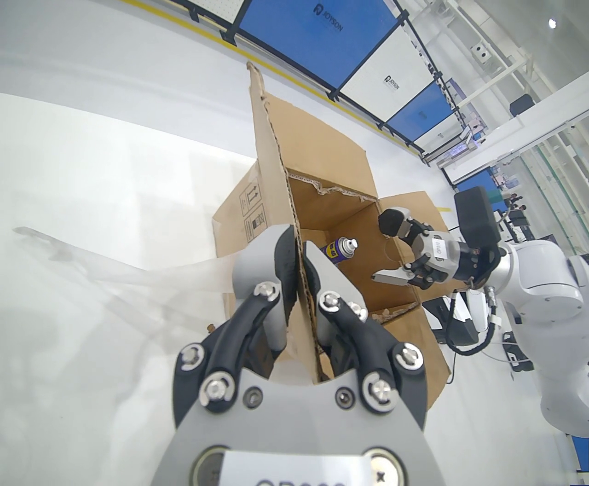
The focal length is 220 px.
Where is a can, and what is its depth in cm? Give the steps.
Pixel: (342, 248)
Opposite edges: (335, 240), (346, 260)
Size in pixels = sqrt((346 - 335)^2 + (260 - 240)^2) = 23 px
True size: about 4.4 cm
Distance from the camera = focal length * true size / size in pixels = 220 * 4.4 / 23 = 42.1 cm
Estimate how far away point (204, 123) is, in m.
1.293
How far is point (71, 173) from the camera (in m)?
0.274
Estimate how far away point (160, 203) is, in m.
0.337
